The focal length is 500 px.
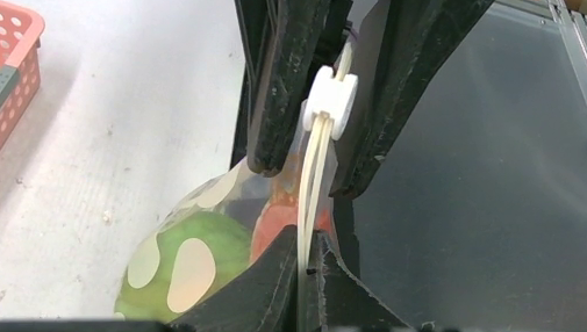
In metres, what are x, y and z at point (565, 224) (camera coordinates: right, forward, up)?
(0.330, 0.586, -0.071)

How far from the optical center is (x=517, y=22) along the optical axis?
808 mm

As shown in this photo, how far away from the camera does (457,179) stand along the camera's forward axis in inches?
22.76

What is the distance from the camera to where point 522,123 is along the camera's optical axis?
0.668 meters

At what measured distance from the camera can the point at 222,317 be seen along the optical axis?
81mm

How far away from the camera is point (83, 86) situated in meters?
0.517

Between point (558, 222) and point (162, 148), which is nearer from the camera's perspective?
point (162, 148)

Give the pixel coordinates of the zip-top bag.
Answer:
(190, 275)

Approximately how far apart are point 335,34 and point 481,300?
0.436 metres

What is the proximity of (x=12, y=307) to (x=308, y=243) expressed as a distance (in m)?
0.354

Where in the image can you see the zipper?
[309,179]

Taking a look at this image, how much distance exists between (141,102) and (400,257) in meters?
0.306

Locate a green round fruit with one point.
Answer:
[219,237]

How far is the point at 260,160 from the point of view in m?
0.136

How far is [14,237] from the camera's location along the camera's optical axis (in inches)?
16.47

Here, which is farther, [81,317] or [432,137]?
[432,137]

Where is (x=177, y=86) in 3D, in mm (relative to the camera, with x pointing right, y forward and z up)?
(-123, 548, 85)

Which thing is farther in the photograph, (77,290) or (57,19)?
(57,19)

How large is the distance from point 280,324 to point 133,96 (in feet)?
1.566

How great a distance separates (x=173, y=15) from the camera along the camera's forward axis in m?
0.605
